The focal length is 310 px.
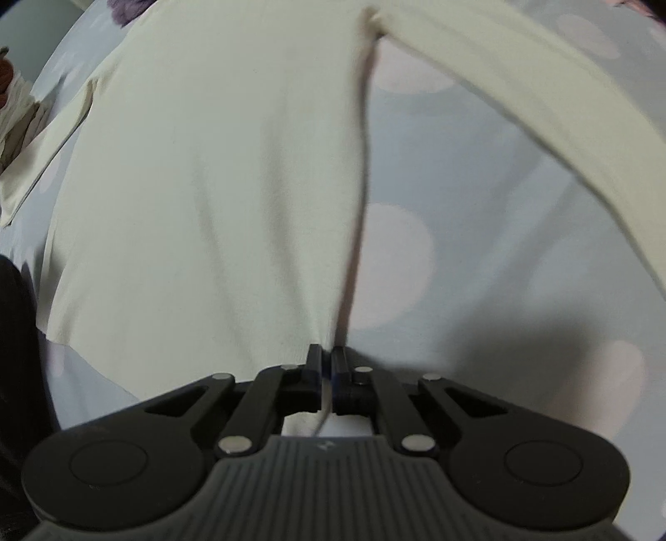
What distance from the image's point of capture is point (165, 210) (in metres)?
0.228

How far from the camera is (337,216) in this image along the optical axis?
17.7 cm

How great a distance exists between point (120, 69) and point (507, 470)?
1.758ft

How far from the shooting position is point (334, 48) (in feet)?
0.658

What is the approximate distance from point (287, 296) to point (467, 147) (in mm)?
147

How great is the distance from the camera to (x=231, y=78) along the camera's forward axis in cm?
22.7

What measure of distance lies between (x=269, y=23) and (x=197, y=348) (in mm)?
302

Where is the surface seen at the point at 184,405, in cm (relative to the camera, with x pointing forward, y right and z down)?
(7.6, -4.2, 3.4)

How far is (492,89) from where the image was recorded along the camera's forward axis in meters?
0.174

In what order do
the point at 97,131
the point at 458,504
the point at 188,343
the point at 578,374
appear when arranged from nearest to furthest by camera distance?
the point at 458,504, the point at 578,374, the point at 188,343, the point at 97,131

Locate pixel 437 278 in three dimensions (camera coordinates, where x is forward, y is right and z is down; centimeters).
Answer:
(17.8, 5.8, -0.3)

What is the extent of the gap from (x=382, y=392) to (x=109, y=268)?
10.76 inches

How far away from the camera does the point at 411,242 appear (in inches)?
7.16

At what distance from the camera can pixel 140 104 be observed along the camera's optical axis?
0.261m

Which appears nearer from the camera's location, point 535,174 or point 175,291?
point 535,174

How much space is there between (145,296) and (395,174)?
0.678 feet

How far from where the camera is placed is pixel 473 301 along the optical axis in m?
0.172

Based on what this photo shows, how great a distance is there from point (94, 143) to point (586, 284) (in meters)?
0.501

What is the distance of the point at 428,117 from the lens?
0.183 metres

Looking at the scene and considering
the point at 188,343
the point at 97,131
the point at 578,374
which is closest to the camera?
the point at 578,374

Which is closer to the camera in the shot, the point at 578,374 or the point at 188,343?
the point at 578,374

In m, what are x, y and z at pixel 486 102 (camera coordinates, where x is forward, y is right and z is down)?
(0.176, 0.104, -0.124)

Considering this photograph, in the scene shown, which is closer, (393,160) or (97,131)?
(393,160)
